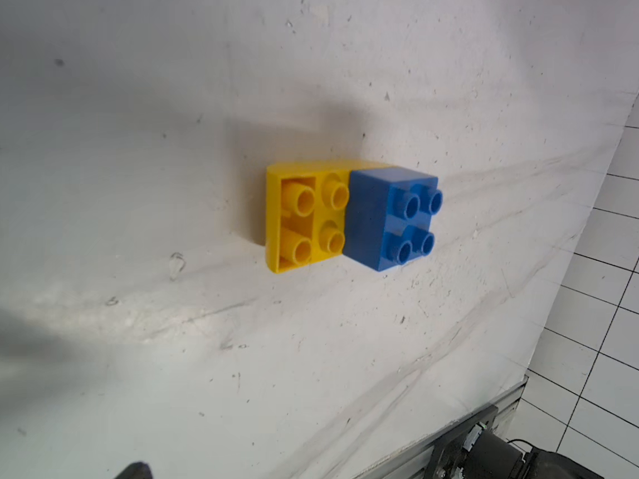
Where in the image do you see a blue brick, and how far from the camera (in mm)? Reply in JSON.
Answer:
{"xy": [391, 217], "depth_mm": 133}

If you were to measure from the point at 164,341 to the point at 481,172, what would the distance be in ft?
0.74

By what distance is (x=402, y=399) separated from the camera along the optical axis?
0.933 ft

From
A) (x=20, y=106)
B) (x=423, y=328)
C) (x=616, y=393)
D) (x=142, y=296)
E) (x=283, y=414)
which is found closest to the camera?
(x=20, y=106)

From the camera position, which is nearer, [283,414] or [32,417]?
[32,417]

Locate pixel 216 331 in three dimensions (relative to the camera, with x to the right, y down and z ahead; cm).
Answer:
(-3.7, 3.3, 14.1)

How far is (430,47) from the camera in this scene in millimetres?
179

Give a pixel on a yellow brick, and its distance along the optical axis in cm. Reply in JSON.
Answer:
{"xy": [303, 224], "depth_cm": 13.0}

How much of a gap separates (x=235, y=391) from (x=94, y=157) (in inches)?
3.90

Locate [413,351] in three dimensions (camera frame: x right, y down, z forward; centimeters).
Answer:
(7.1, 7.9, 27.3)

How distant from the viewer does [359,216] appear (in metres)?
0.14

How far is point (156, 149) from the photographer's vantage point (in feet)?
0.36

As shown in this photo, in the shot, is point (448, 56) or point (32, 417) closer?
point (32, 417)

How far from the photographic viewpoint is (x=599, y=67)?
0.40m

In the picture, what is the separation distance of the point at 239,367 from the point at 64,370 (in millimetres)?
62

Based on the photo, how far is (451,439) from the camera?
400mm

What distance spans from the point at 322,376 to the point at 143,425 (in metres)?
0.09

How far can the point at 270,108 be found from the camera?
13.0 centimetres

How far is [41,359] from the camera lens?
0.10 meters
